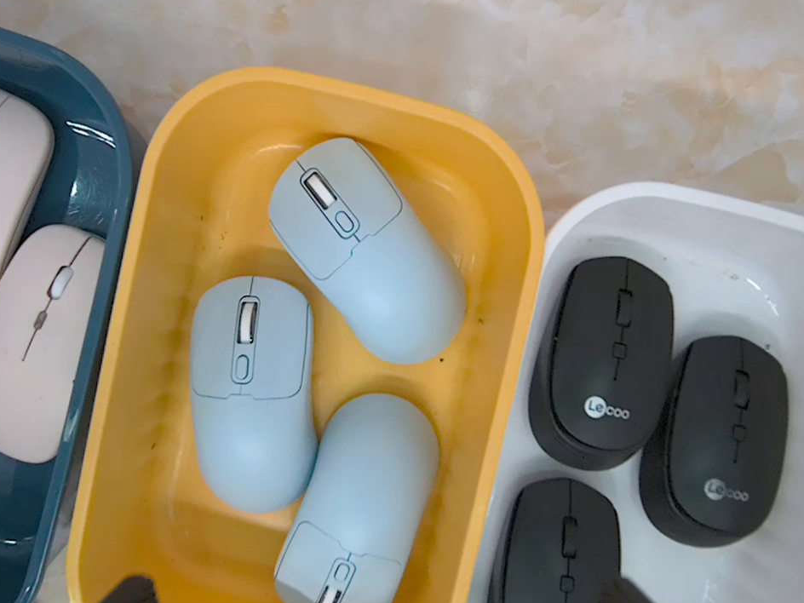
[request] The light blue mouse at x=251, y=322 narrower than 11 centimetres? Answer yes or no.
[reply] Yes
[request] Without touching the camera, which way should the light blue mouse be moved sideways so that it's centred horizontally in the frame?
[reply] Right
